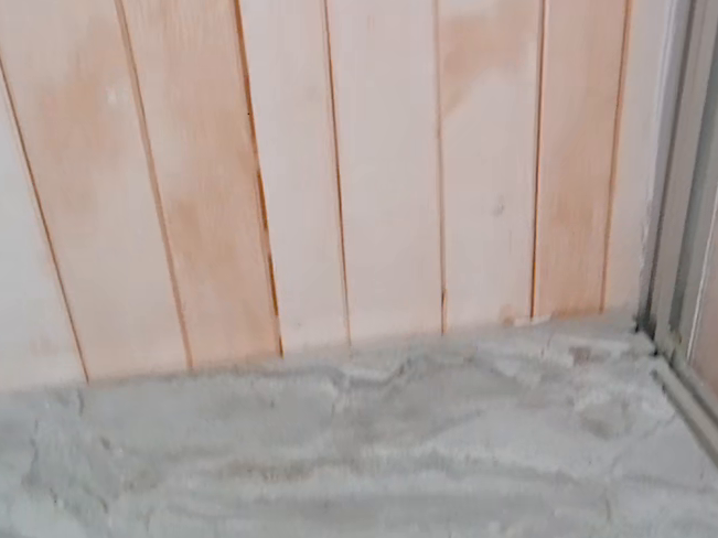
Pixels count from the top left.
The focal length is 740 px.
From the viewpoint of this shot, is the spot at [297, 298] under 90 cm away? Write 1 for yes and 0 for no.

1

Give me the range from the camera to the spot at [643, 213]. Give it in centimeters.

It's about 51.6 cm away.

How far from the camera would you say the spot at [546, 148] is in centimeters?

49.4 cm.

